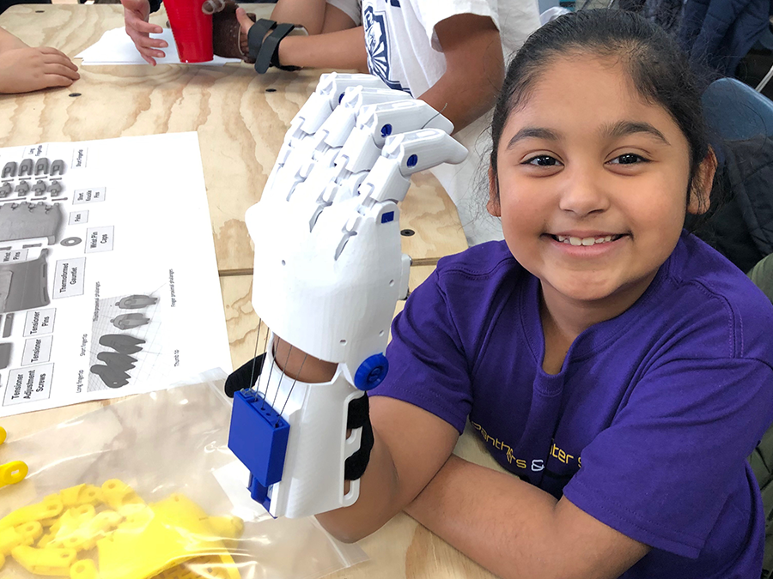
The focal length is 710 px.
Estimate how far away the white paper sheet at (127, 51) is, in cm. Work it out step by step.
Endpoints: (82, 59), (241, 59)
Real span: about 34.5 cm
Apparent span = 241 - 82 = 159 px
Depth = focal length * real span / apparent span = 710 * 34.5 / 159 = 154.1 cm
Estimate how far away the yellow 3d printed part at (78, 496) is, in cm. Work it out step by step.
Endpoints: (60, 498), (101, 491)
Real span: about 3.4 cm
Apparent span = sqrt((101 - 60)^2 + (498 - 491)^2) = 42 px
Depth = focal length * real span / apparent span = 710 * 3.4 / 42 = 57.5 cm
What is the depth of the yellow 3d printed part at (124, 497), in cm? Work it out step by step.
Endpoints: (102, 484), (139, 510)
Real span: about 3.7 cm
Apparent span = sqrt((139 - 102)^2 + (510 - 484)^2) = 45 px
Depth = focal length * real span / apparent span = 710 * 3.7 / 45 = 58.4 cm
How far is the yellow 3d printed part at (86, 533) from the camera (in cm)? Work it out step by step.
Endpoints: (55, 546), (116, 511)
Real span: about 5.5 cm
Apparent span = sqrt((116 - 55)^2 + (546 - 511)^2) = 70 px
Depth = focal length * real span / apparent span = 710 * 5.5 / 70 = 55.8 cm
